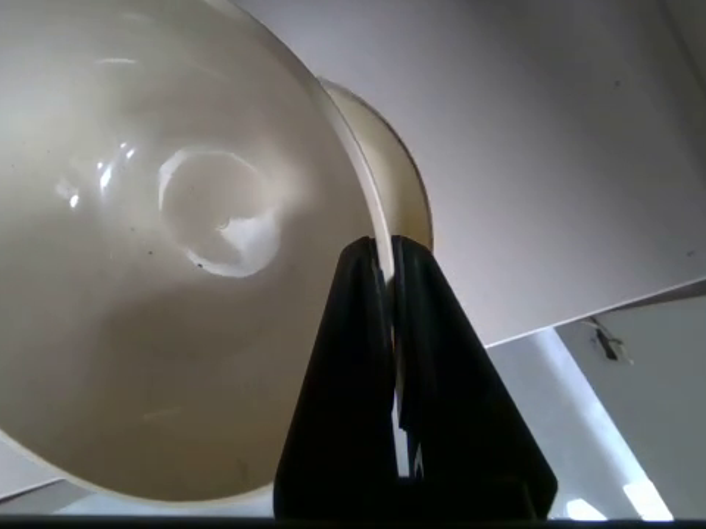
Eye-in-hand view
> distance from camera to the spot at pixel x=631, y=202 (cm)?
20.1 cm
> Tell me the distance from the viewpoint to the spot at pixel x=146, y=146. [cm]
17.1 cm
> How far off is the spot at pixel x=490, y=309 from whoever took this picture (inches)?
8.0 in
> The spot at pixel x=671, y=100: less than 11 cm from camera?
no
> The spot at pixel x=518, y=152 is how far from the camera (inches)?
8.3 in
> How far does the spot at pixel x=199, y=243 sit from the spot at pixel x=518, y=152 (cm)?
13.8 cm
